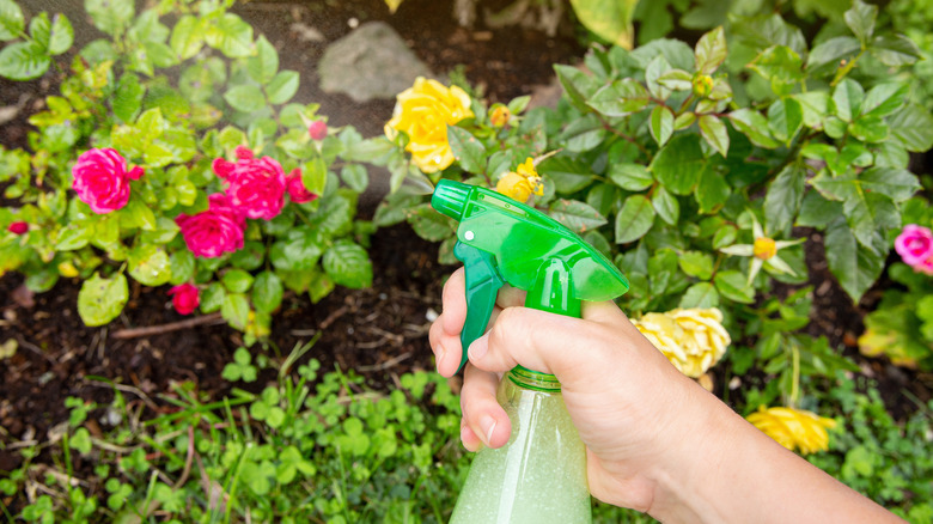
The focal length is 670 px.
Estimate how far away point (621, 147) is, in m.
0.474
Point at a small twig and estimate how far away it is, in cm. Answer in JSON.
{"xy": [168, 327], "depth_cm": 62.5}
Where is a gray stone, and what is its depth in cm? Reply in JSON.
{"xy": [370, 64], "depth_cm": 66.5}
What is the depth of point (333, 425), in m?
0.602
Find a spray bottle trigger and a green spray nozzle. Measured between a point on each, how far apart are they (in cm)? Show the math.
Spray bottle trigger: pixel (477, 292), depth ≈ 37.4 cm
Green spray nozzle: pixel (519, 256), depth ≈ 33.8 cm
Difference in the image plane ≈ 2.9 cm
Depth difference = 37.4 - 33.8 = 3.6 cm
Total distance = √(difference in the image plane² + depth difference²) = √(2.9² + 3.6²) = 4.6 cm
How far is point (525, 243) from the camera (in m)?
0.334
